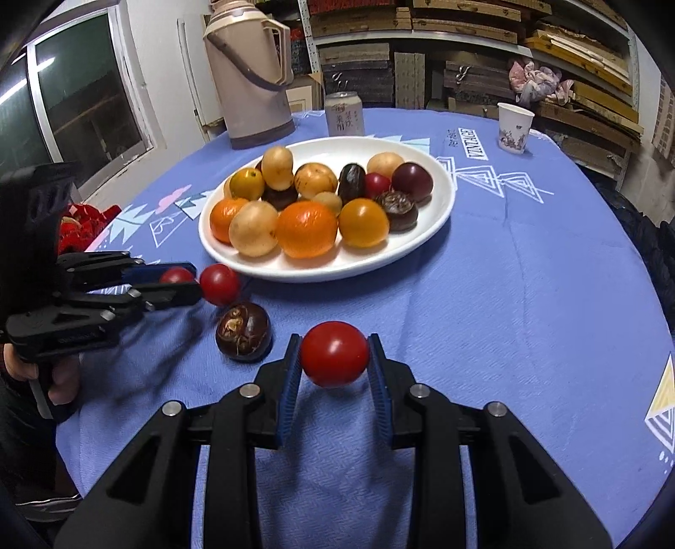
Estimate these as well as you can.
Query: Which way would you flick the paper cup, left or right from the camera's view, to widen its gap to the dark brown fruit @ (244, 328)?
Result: right
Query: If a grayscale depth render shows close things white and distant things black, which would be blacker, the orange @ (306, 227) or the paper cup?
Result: the paper cup
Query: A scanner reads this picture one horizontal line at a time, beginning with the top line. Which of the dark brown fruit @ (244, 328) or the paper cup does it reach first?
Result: the paper cup
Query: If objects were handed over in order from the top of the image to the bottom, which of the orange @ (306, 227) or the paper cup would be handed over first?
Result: the paper cup
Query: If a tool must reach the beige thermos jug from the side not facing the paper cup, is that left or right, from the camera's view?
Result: left
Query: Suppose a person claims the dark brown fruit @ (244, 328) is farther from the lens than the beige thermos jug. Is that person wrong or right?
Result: wrong
